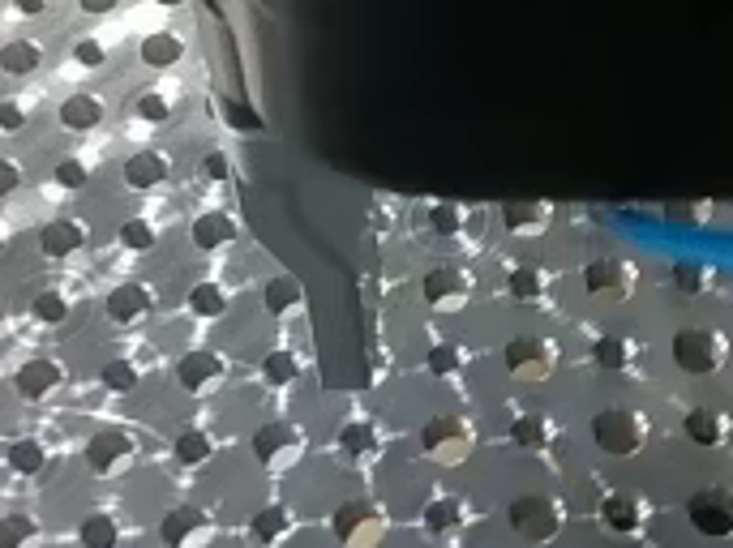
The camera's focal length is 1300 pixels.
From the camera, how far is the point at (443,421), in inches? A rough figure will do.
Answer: 8
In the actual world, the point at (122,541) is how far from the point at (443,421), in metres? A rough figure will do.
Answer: 0.06
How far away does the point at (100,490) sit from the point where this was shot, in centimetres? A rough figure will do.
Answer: 22
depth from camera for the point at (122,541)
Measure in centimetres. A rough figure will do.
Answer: 21
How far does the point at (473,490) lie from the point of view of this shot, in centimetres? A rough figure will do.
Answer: 21
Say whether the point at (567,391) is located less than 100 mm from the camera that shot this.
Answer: no
